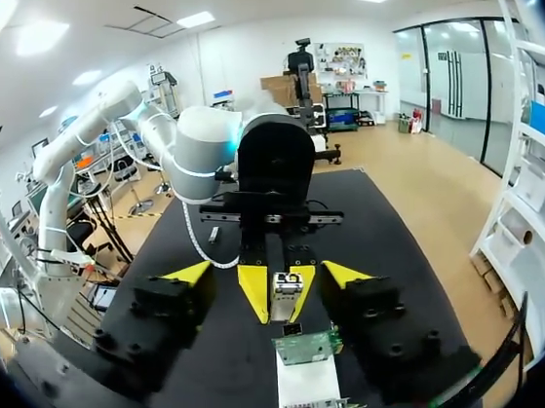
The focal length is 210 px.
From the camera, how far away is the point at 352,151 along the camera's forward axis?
2.652m

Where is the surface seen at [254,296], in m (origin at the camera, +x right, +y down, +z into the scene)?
(-0.012, 0.061, 0.125)

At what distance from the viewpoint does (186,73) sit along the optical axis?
3.241m

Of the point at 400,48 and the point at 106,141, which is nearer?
the point at 106,141

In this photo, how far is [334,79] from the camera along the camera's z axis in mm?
3334

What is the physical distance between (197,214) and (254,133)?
0.478 meters

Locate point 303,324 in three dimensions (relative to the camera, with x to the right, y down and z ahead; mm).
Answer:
(48, 190, 280)

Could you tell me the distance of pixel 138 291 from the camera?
0.070 metres

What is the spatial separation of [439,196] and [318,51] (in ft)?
10.826

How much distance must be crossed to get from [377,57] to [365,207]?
14.228ft

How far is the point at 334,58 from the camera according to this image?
3105 mm

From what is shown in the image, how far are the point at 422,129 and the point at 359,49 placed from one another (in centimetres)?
205.2

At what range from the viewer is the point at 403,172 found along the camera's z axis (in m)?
1.981

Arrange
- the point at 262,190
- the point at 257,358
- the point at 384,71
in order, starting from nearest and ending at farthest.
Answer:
1. the point at 262,190
2. the point at 257,358
3. the point at 384,71

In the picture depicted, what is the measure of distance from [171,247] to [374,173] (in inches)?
84.73

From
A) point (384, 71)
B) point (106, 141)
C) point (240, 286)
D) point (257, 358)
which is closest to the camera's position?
point (257, 358)

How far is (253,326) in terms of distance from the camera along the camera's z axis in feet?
0.947

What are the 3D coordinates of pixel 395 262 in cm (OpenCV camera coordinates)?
(23.6, 11.7, 33.7)

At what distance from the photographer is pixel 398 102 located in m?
3.516

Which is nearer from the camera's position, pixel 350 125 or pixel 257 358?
pixel 257 358

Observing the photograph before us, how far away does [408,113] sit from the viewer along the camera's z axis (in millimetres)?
3439

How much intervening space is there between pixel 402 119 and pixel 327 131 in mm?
1506

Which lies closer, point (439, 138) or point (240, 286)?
point (240, 286)
